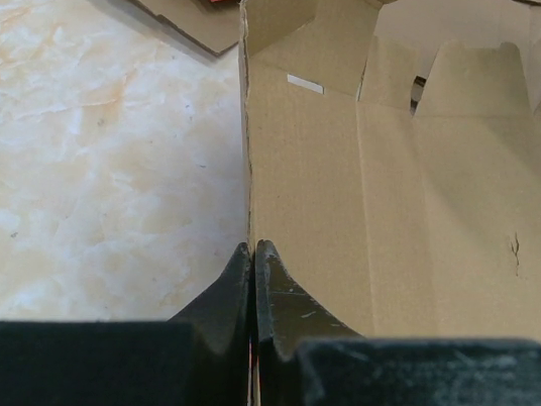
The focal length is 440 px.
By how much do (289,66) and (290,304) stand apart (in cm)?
14.9

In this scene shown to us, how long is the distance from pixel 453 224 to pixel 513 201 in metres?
0.05

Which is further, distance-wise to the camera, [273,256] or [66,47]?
[66,47]

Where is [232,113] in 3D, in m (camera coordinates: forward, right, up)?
(0.341, -0.030, 0.070)

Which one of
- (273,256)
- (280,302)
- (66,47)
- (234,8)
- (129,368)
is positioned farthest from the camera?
(234,8)

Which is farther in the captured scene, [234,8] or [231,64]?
[234,8]

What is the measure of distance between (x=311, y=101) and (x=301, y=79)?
1.2 cm

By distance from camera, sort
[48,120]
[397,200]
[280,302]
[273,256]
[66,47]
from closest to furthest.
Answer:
[280,302]
[273,256]
[397,200]
[48,120]
[66,47]

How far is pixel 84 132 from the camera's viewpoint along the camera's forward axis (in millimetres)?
313

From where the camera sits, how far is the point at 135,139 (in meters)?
0.32

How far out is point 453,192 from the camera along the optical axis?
0.926ft

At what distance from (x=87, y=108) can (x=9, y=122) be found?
2.17 inches

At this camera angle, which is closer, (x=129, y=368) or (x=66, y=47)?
(x=129, y=368)

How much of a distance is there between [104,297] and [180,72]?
0.627 ft

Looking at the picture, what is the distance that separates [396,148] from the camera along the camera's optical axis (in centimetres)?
26.7

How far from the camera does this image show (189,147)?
12.58 inches

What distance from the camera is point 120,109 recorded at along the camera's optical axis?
32.8 centimetres

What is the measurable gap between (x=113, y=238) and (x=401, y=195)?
18.2cm

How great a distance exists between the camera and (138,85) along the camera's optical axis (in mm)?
341

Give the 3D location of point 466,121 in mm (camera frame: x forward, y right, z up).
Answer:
(290, 129, 54)

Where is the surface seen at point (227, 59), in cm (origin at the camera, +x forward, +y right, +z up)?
(36.8, -3.7, 12.3)

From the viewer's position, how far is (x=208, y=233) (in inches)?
11.40

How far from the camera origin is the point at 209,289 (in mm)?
103
